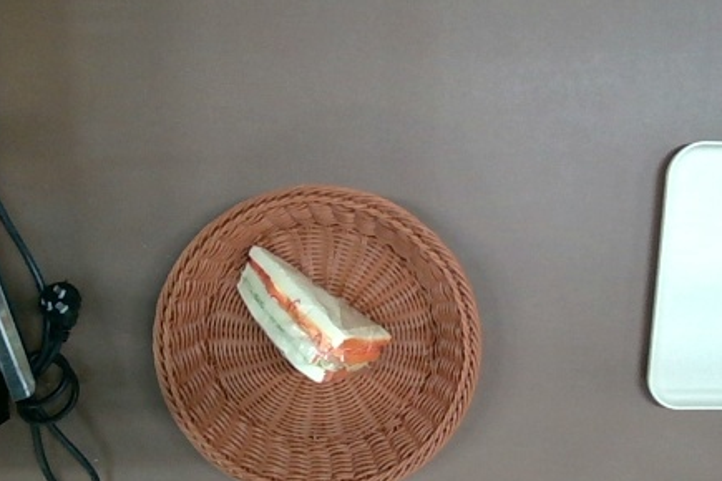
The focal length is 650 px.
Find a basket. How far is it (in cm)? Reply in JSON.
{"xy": [349, 443], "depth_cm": 63.4}
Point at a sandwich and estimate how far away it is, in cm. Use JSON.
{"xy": [309, 315], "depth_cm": 51.9}
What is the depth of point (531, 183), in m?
0.614
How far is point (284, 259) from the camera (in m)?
0.603
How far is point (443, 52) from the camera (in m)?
0.591
